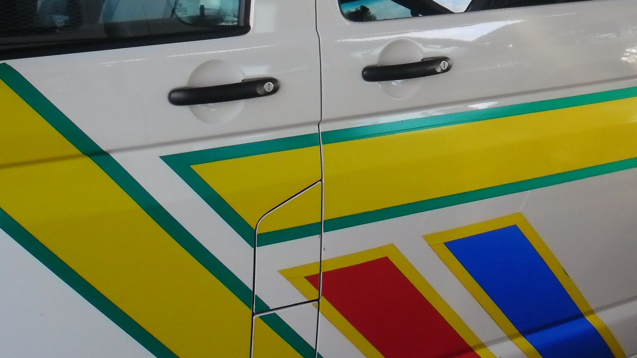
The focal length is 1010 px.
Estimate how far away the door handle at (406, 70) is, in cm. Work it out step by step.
Edge pixels: (361, 76), (452, 63)
Physical size ≈ 18.2 cm
Size in the image = √((452 - 361)² + (76 - 63)²) = 92 px
Distance from the camera = focal length · physical size / size in the image = 1010 · 18.2 / 92 = 199.8 cm
